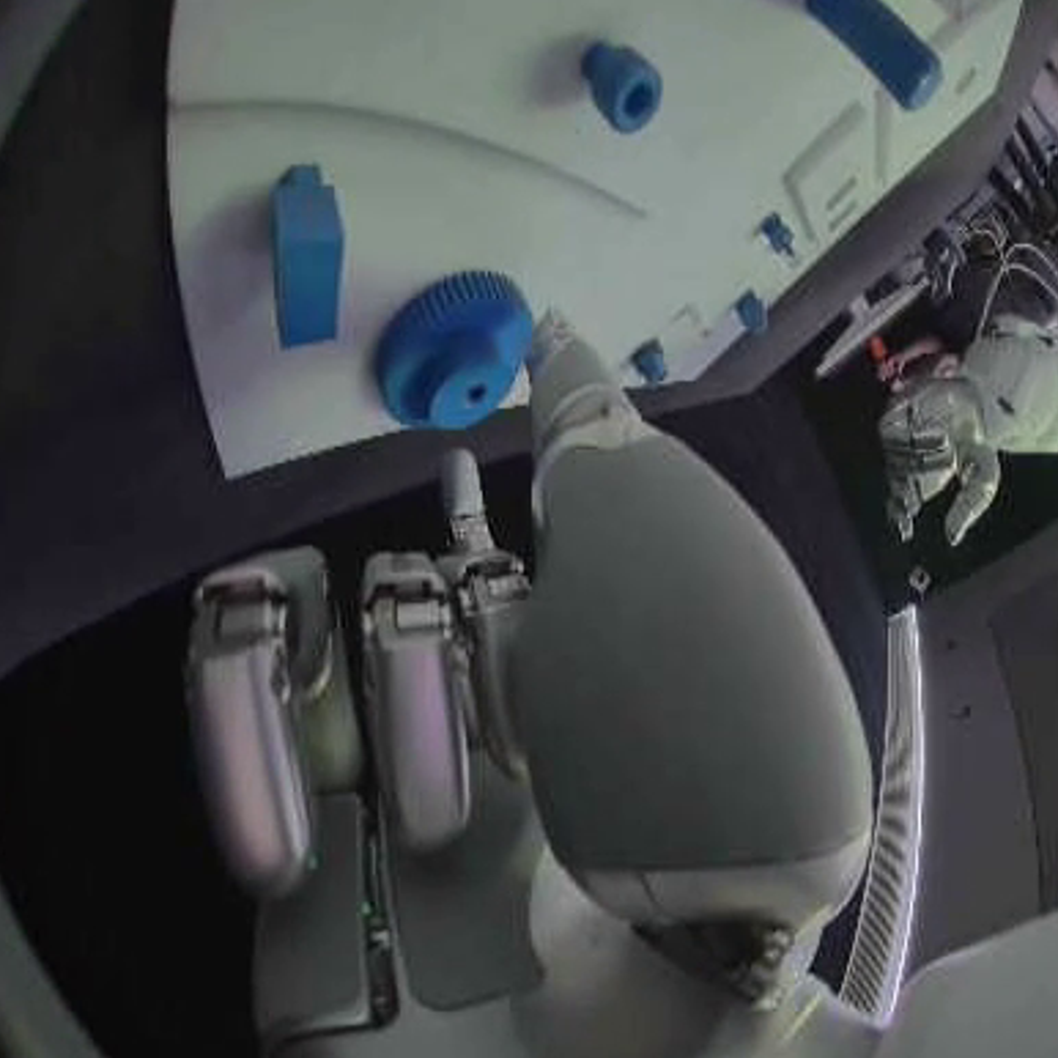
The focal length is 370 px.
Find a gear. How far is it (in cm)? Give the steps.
Pixel: (453, 352)
Edge pixels: (382, 401), (528, 304)
Size in pixels = √((528 − 382)² + (401 − 304)²) = 175 px
Physical size ≈ 5.9 cm
Distance from the camera = focal length × physical size / size in pixels = 370 × 5.9 / 175 = 12.5 cm
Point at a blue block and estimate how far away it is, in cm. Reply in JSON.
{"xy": [311, 253], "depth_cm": 5.0}
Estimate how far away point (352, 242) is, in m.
0.076
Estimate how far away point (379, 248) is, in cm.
8.3
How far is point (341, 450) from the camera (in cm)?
15.7
